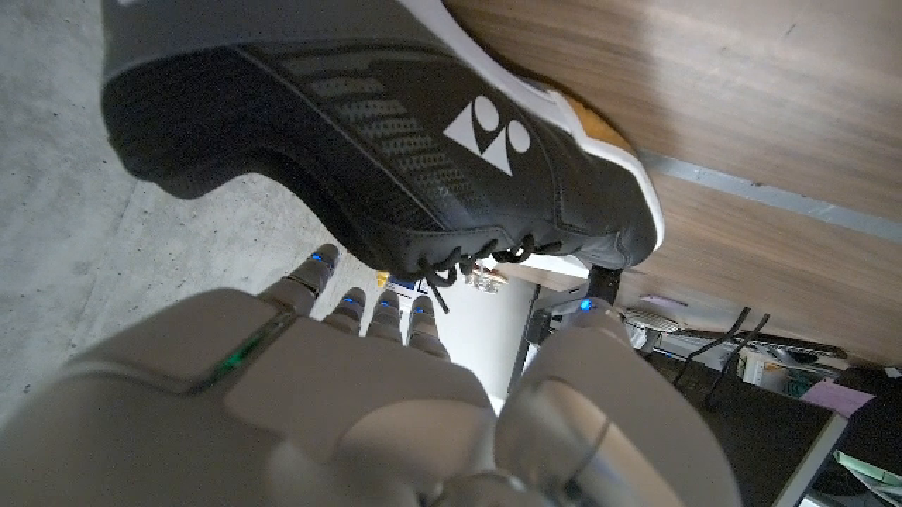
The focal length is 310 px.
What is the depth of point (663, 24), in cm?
12.4
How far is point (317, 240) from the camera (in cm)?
65.9
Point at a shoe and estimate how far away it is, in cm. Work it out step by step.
Pixel: (453, 166)
Endpoints: (112, 143), (627, 143)
Size in pixels = 627 - 112 = 515 px
Physical size ≈ 21.8 cm
Distance = focal length · physical size / size in pixels = 310 · 21.8 / 515 = 13.1 cm
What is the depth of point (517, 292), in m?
2.10
